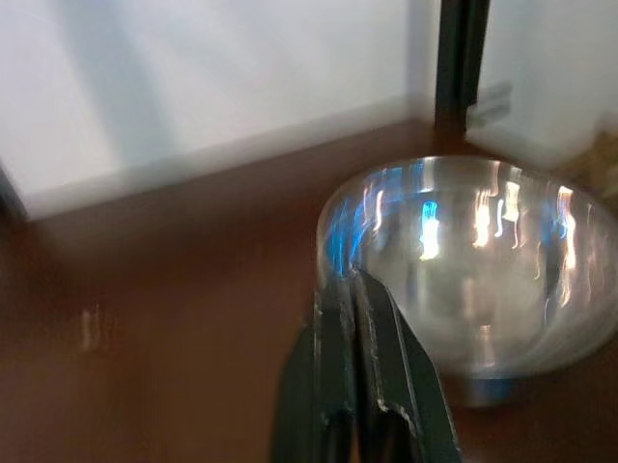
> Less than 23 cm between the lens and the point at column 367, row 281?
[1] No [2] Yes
2
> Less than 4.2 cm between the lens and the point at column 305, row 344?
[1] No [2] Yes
1
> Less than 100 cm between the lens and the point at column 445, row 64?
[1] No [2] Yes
2
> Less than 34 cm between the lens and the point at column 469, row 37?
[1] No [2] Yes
1
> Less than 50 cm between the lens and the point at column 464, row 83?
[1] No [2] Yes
1
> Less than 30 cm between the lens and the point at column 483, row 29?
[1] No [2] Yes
1
